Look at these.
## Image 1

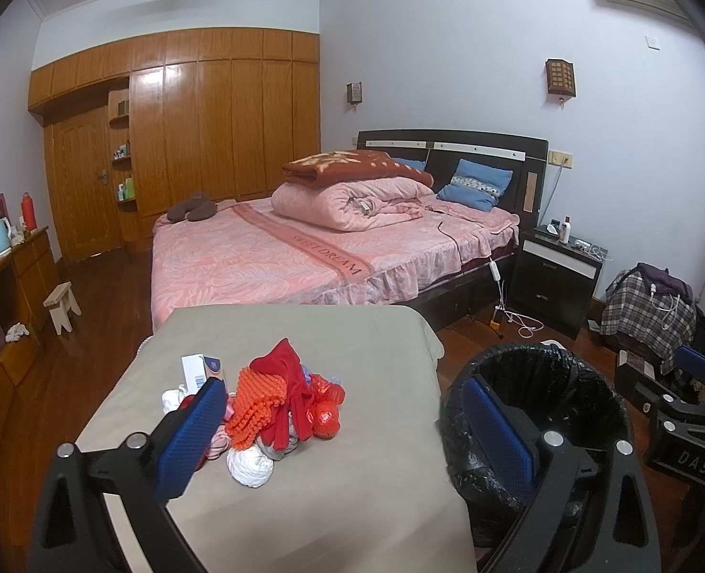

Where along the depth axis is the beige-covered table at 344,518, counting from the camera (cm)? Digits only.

24

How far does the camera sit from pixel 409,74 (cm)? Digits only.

205

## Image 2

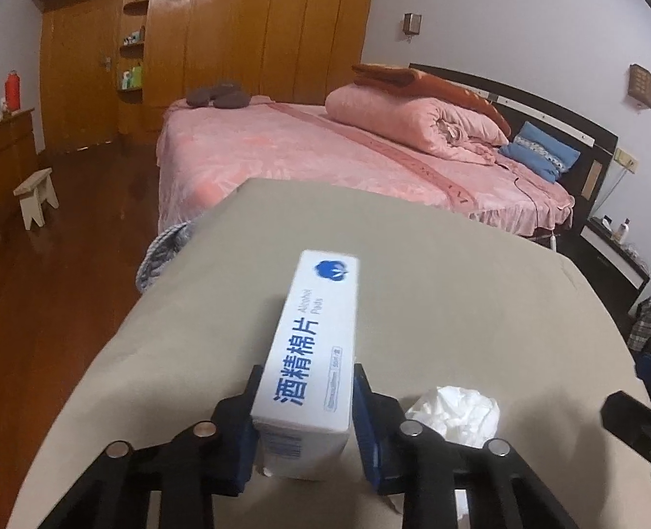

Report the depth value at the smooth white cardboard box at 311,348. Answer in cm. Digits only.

11

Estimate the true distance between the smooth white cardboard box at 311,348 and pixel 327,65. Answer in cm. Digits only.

346

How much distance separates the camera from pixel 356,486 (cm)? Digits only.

11

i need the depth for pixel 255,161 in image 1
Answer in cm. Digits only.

305

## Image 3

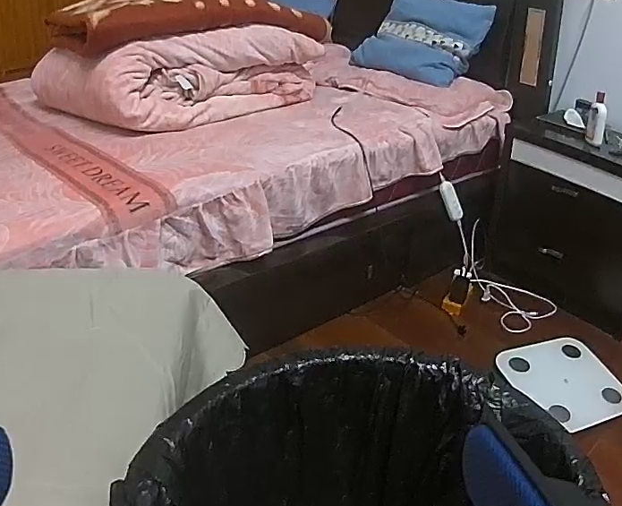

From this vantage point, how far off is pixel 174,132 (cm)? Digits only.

125

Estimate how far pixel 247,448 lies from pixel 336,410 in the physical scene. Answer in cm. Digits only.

9

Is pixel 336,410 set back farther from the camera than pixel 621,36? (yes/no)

No.

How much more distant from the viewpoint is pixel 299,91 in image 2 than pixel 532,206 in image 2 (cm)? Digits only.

183

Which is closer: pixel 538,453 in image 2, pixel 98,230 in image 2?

pixel 538,453 in image 2

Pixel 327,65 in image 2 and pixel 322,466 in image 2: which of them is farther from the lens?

pixel 327,65 in image 2

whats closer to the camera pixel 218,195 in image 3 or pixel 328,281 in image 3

pixel 218,195 in image 3

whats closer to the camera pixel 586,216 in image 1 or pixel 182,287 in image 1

pixel 182,287 in image 1

